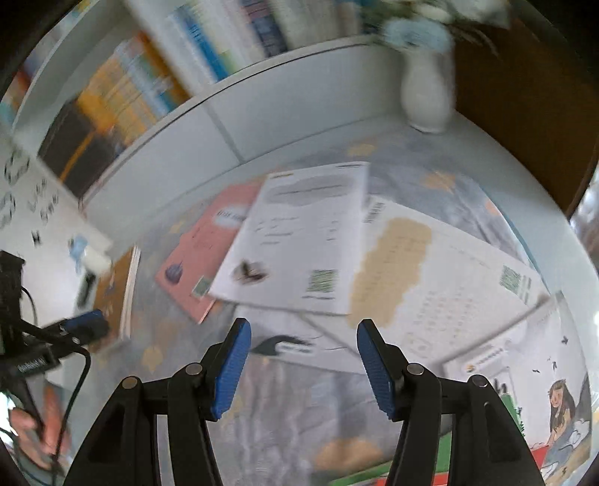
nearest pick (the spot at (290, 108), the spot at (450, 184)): the spot at (450, 184)
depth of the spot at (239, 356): 0.097 metres
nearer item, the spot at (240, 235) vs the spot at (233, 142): the spot at (240, 235)
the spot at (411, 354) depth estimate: 0.172 metres
